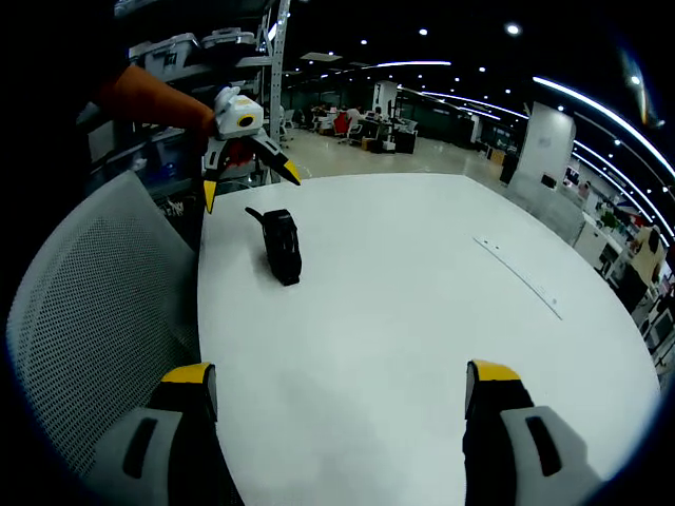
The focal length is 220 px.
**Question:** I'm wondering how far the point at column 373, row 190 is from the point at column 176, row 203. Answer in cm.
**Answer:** 93.8

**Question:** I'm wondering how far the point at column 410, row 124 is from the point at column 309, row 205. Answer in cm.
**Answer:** 527.0

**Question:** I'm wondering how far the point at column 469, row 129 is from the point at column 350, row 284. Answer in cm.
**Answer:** 737.6

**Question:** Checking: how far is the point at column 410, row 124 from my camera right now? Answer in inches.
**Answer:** 173.8

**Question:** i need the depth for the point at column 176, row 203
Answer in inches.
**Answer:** 33.7

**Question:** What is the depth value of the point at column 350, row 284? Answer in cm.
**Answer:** 33.1

